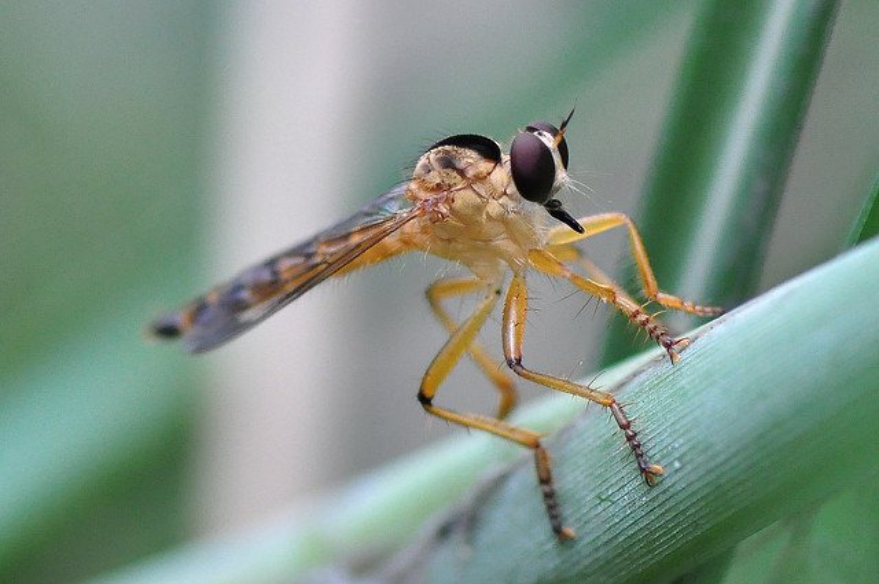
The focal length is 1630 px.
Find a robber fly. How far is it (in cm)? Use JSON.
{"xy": [477, 238], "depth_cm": 5.9}
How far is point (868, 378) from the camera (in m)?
0.04
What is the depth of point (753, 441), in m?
0.04
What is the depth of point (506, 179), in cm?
5.8
